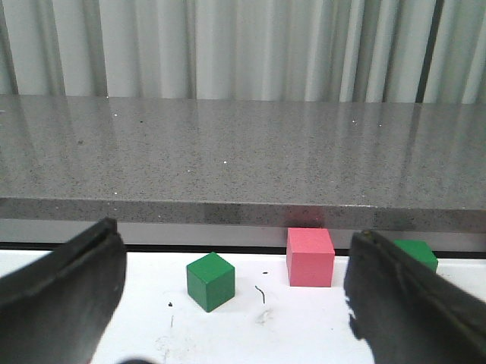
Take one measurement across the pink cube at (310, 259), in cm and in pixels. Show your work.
Real size ~ 8.2 cm
Opposite edges: (310, 228), (310, 286)
Apparent size = 286 - 228 = 58 px
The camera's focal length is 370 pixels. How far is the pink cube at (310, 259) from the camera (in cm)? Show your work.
Distance = focal length * real size / apparent size = 370 * 8.2 / 58 = 52.3 cm
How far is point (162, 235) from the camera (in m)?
0.604
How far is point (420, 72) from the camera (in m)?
1.105
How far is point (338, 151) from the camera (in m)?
0.764
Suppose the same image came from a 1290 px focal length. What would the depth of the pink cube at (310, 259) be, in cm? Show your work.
Distance = focal length * real size / apparent size = 1290 * 8.2 / 58 = 182.4 cm
